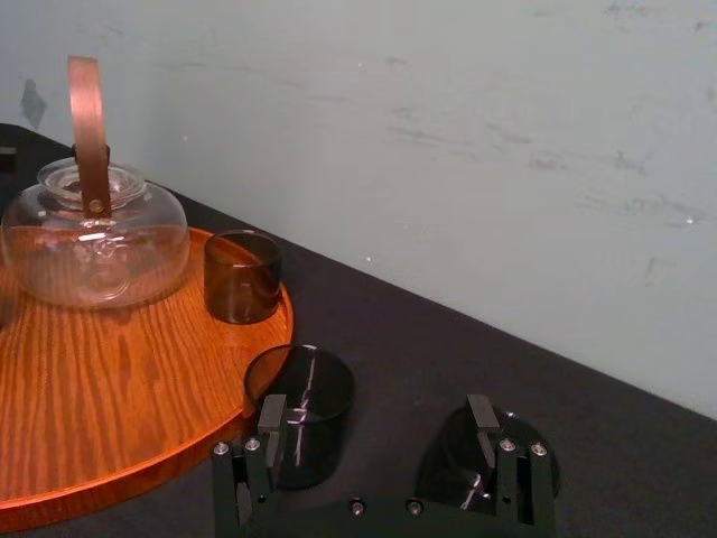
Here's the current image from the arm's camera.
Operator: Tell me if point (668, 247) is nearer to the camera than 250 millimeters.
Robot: No
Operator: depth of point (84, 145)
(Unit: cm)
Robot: 29.8 centimeters
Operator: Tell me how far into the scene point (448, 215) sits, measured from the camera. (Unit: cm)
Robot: 44.2 centimeters
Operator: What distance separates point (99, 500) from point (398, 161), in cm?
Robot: 36.5 centimeters
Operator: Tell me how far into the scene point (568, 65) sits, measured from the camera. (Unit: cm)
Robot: 35.1 centimeters
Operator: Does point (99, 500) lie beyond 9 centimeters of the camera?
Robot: Yes
